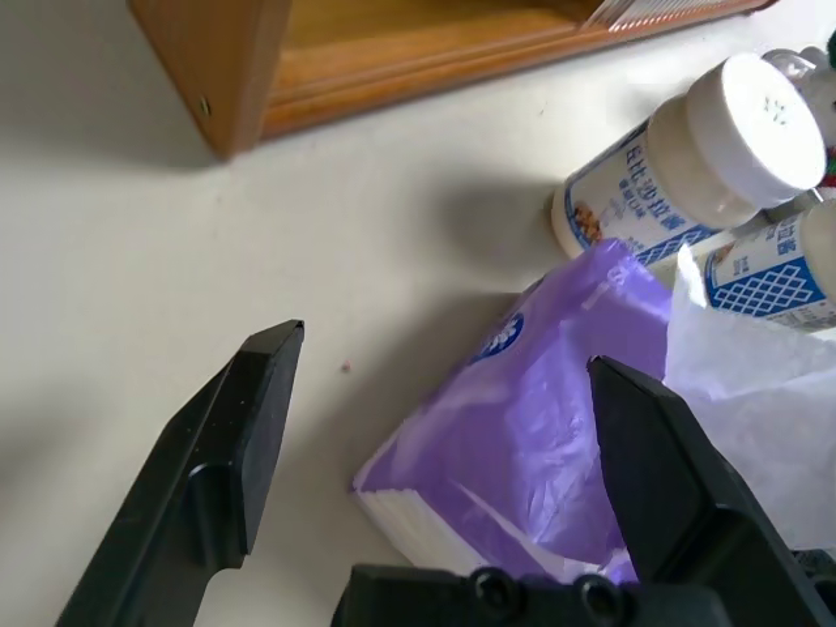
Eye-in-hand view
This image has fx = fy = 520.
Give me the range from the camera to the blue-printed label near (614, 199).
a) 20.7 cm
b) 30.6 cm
a
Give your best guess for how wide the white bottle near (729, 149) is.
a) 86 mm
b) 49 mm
b
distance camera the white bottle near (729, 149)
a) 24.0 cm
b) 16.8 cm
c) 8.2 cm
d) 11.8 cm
b
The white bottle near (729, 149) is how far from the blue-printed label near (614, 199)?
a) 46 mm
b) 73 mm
a
